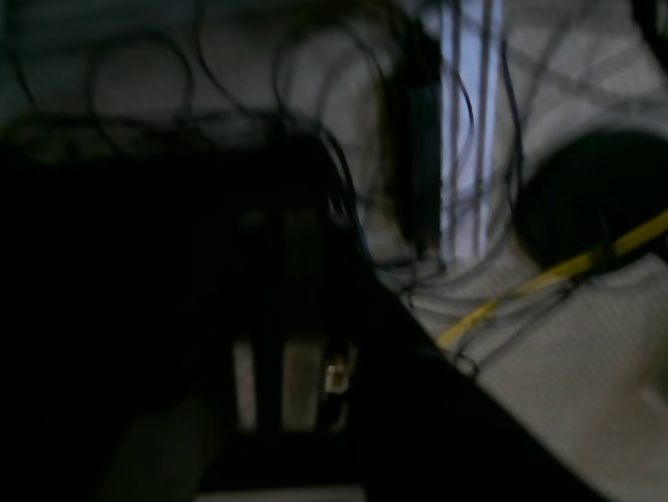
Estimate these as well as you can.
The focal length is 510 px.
Input: Camera-to-spot at (465, 69) range? Use a full sentence.
Output: The scene depth at the spot at (465, 69) is 57.5 centimeters.
Input: depth from camera for the spot at (509, 132)
Use a full sentence.
Output: The spot at (509, 132) lies at roughly 66.5 centimeters from the camera.
Input: What's the distance from my viewpoint to the spot at (416, 44)? Use a full sentence.
Output: The spot at (416, 44) has a depth from the camera of 57.0 centimeters.
Input: For the log: distance between the spot at (451, 321) and the spot at (547, 81)? Use a full sentence.
Output: The 3D distance between the spot at (451, 321) and the spot at (547, 81) comes to 35.9 centimeters.
Input: i need the depth for the spot at (451, 321)
Use a full sentence.
Output: In camera coordinates, the spot at (451, 321) has a depth of 80.7 centimeters.
